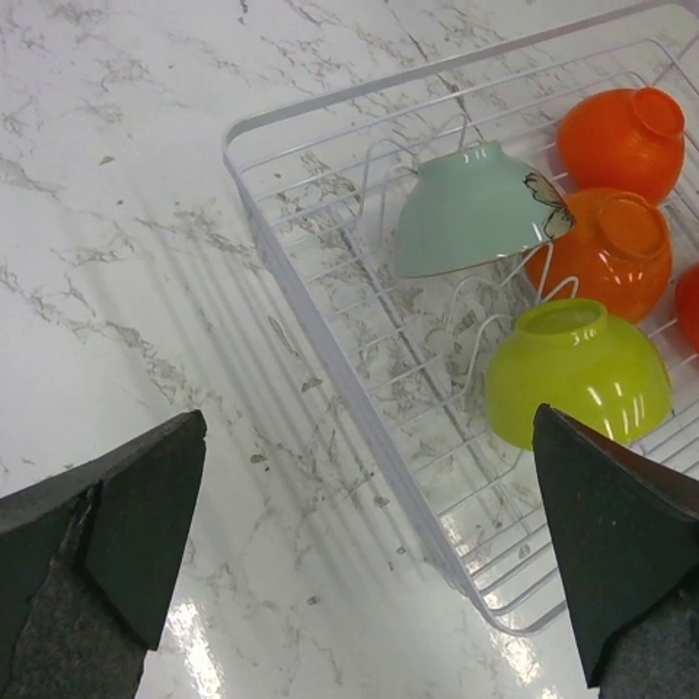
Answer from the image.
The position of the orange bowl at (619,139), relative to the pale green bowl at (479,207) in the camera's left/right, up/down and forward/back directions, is 5.2 inches to the right, 3.3 inches up and 4.6 inches forward.
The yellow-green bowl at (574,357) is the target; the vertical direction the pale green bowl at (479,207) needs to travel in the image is down.
